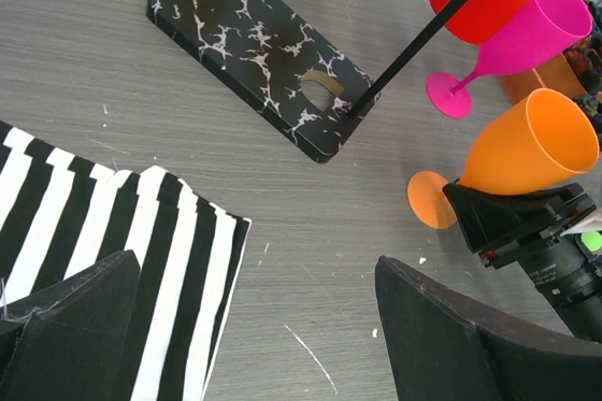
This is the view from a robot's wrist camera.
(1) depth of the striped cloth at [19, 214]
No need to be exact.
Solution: The striped cloth sits about 34 centimetres away.
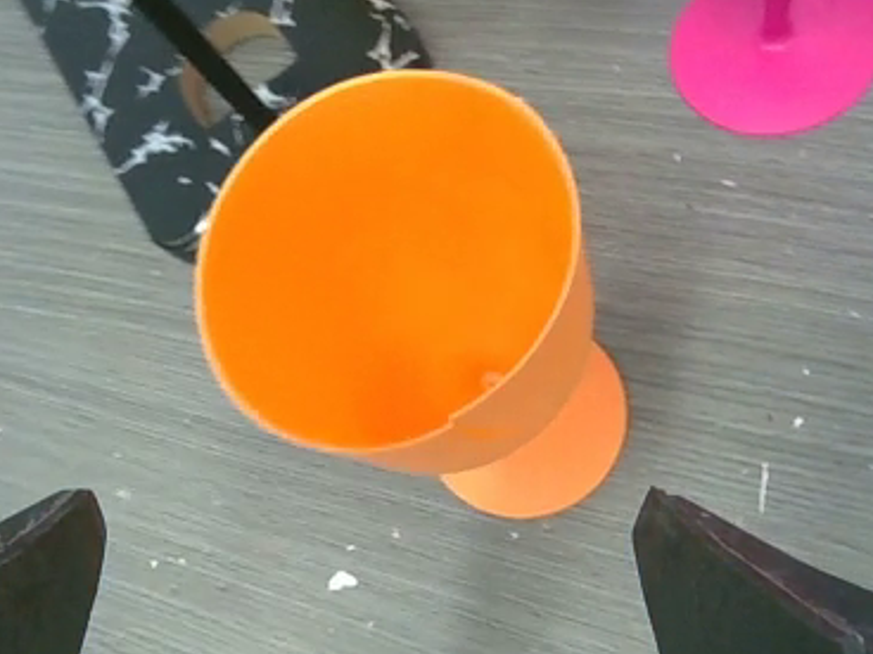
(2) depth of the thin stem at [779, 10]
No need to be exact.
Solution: The thin stem at [779, 10] sits about 32 centimetres away.
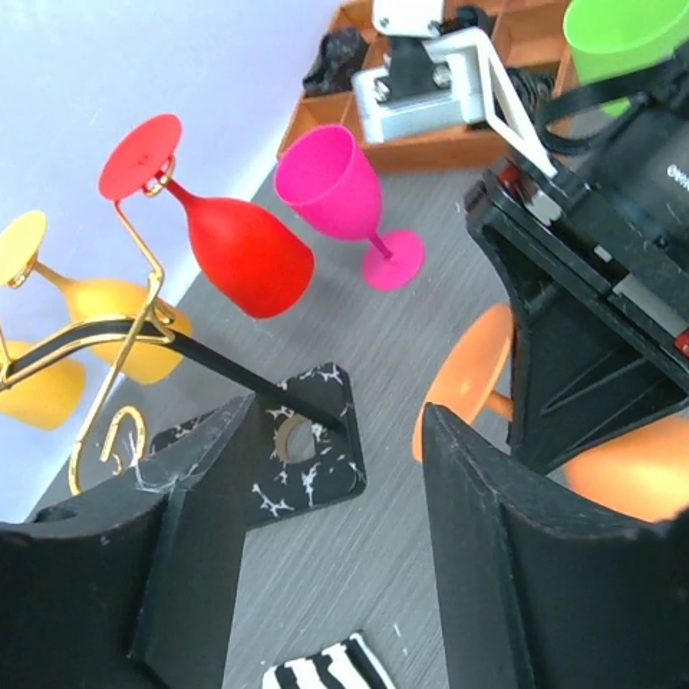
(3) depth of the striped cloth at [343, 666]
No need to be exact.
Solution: The striped cloth sits about 45 centimetres away.
